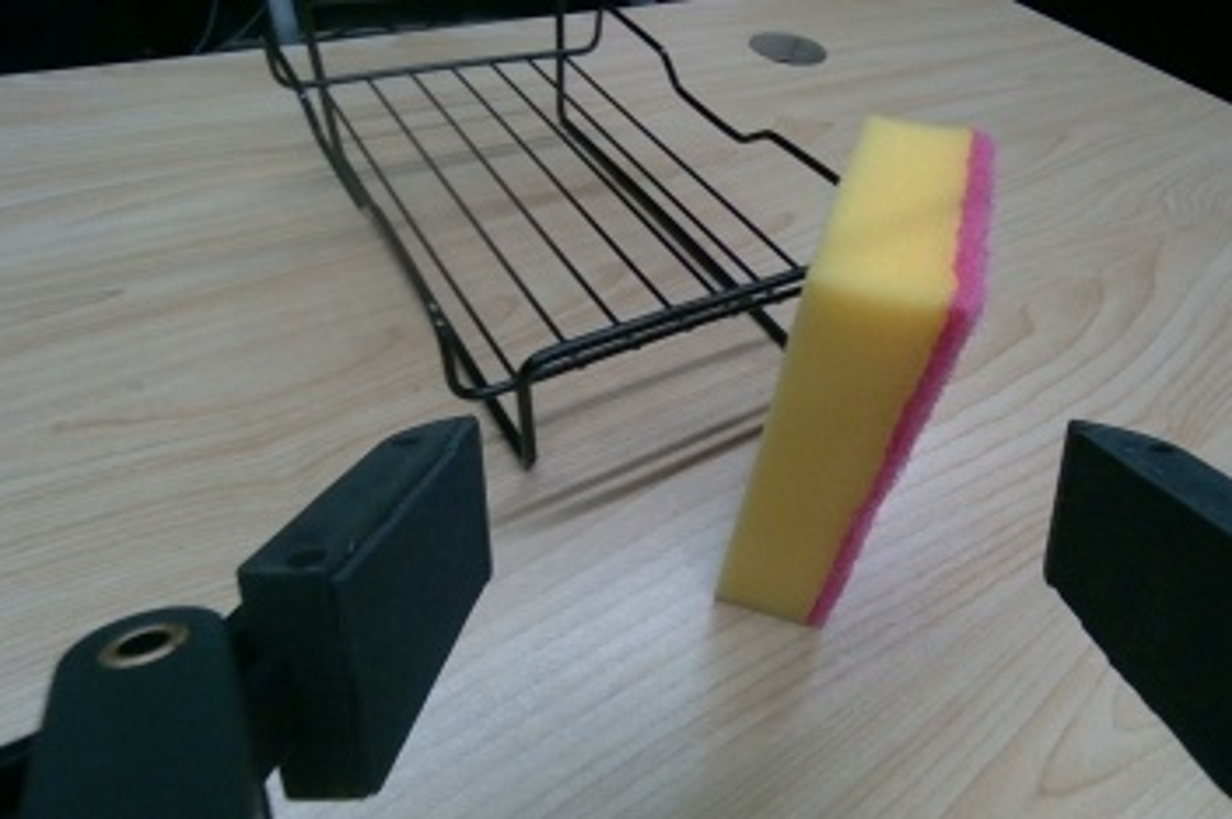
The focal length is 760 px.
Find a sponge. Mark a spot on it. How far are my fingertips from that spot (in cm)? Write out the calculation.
Where the fingertips would meet: pixel (761, 471), depth ≈ 11.4 cm
Sponge: pixel (894, 285), depth ≈ 12.6 cm
Ahead = object depth - fingertip depth = 12.6 - 11.4 = 1.2 cm
Right of the fingertips ≈ 2.3 cm
Down from the fingertips ≈ -3.0 cm
Distance = sqrt(ahead^2 + right^2 + down^2) = sqrt(1.2^2 + 2.3^2 + (-3.0)^2) = 4.0 cm
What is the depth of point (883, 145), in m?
0.16
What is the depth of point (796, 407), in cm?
14.8
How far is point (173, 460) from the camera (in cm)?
21.3
